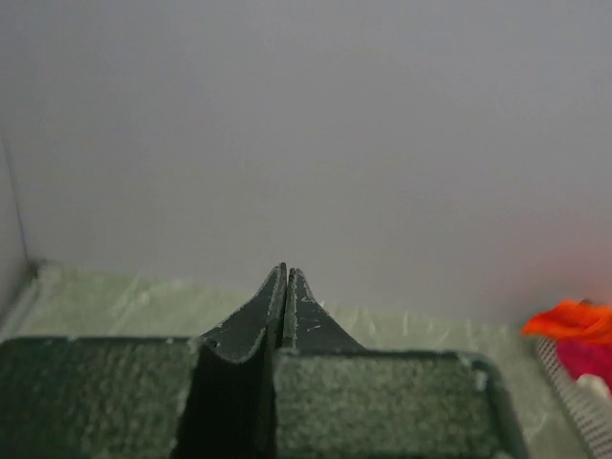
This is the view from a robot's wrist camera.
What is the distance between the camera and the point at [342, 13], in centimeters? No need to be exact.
Around 41 centimeters.
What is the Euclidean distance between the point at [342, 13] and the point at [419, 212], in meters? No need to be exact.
Around 0.32 meters.
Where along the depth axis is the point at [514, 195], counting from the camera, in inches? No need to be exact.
Around 23 inches.
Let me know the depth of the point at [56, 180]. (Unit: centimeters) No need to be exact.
Around 52 centimeters.
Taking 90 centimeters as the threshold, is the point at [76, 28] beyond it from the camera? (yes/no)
No.
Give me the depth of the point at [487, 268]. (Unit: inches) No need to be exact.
Around 27 inches.
